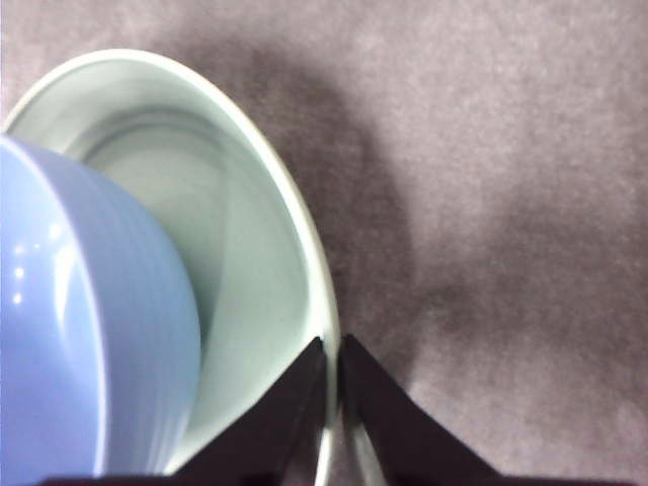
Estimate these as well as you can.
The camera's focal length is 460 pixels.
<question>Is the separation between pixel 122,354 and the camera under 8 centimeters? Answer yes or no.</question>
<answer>no</answer>
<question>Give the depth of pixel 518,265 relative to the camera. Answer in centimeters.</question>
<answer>12.2</answer>
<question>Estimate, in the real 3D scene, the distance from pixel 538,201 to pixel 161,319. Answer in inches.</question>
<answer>4.1</answer>
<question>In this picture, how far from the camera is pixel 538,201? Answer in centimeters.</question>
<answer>12.0</answer>
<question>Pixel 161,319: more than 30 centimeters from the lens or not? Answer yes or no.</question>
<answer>no</answer>
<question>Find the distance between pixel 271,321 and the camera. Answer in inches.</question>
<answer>5.7</answer>
